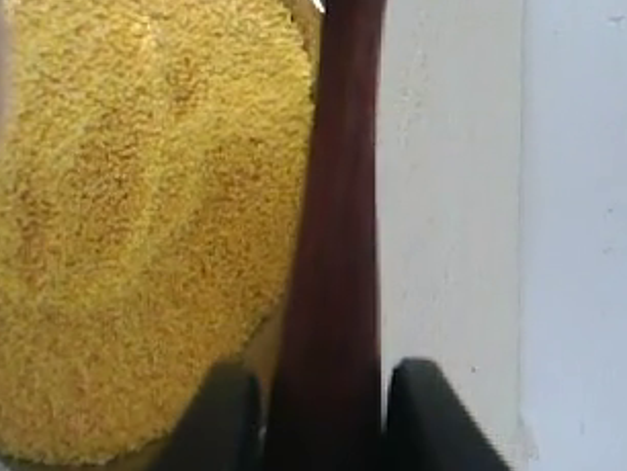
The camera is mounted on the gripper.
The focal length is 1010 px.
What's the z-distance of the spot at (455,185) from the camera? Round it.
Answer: Somewhere near 46 centimetres.
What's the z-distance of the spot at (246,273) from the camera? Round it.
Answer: Somewhere near 28 centimetres.
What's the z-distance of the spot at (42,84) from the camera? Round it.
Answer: Somewhere near 22 centimetres.
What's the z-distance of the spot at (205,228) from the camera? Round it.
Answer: Somewhere near 28 centimetres.
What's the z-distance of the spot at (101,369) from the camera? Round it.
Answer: Somewhere near 25 centimetres.
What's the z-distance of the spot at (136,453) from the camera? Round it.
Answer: Somewhere near 26 centimetres.
